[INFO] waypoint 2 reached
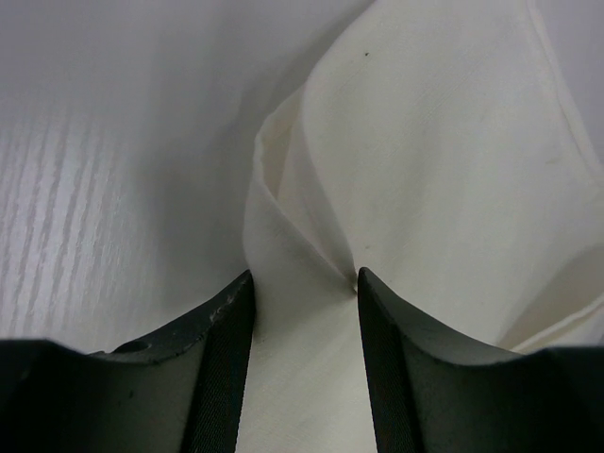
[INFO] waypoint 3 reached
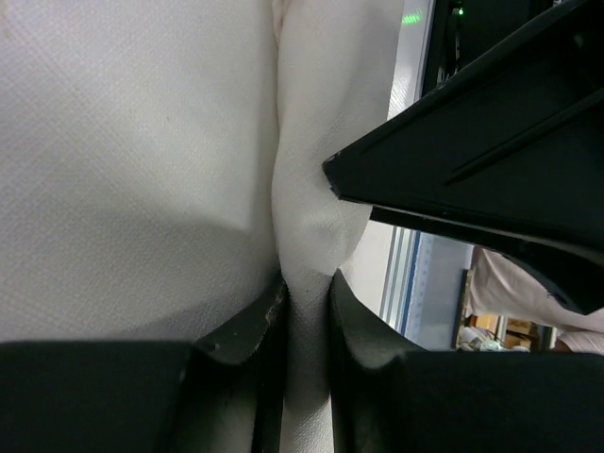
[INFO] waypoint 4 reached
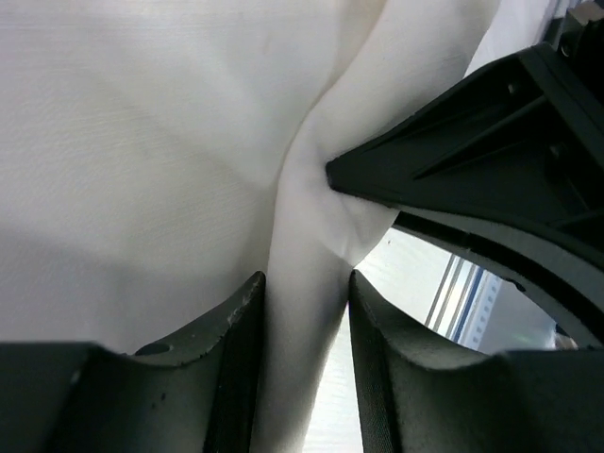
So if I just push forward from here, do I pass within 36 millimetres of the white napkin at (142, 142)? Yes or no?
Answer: no
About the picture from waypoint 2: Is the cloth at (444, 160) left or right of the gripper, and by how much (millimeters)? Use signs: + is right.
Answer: +65
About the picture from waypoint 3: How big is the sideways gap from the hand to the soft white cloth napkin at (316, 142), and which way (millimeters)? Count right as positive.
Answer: +5
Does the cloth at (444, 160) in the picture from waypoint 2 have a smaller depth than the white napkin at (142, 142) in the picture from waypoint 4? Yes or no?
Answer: no
